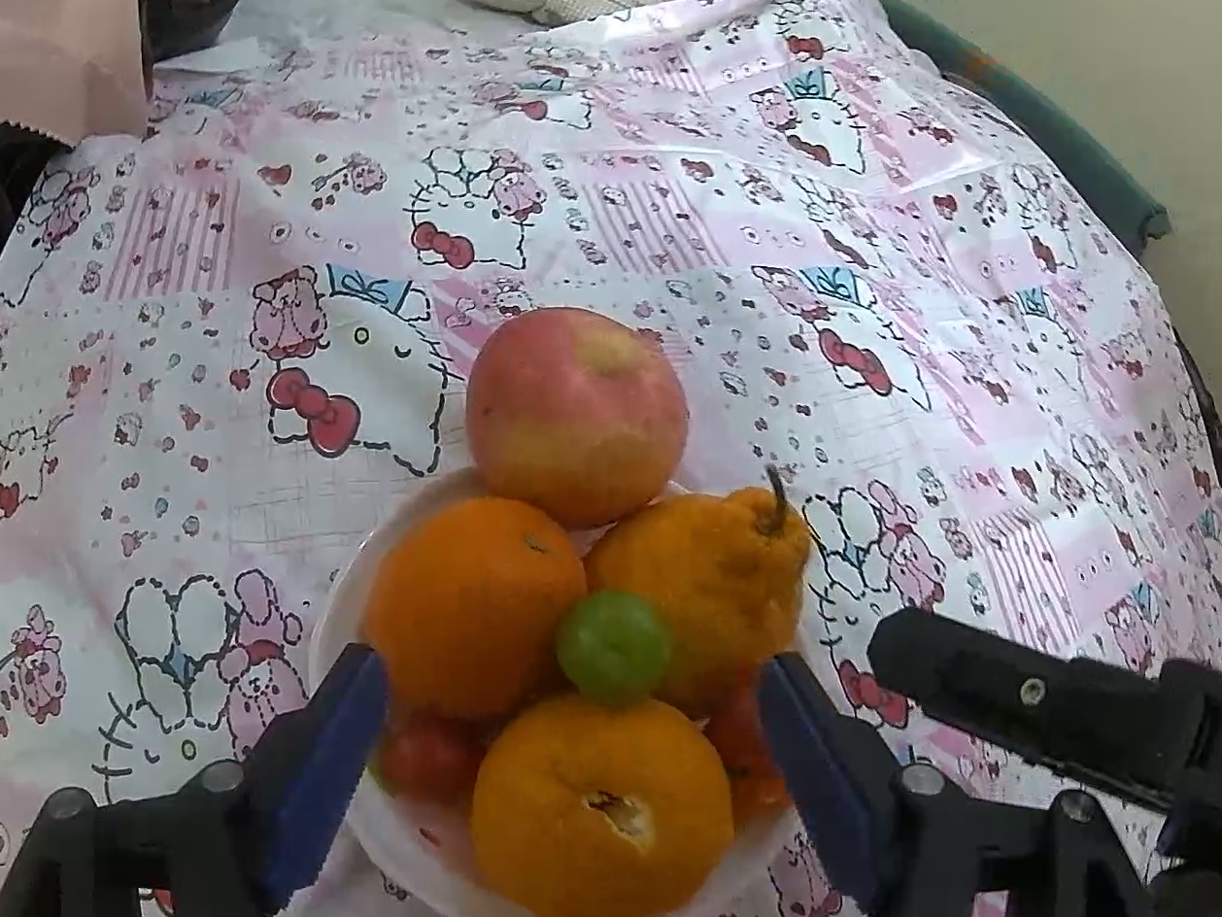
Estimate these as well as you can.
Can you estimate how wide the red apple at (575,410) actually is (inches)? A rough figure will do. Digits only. 3
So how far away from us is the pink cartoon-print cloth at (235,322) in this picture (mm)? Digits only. 274
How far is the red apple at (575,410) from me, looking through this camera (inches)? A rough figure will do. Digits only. 7
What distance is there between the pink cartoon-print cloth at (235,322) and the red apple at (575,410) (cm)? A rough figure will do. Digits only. 21
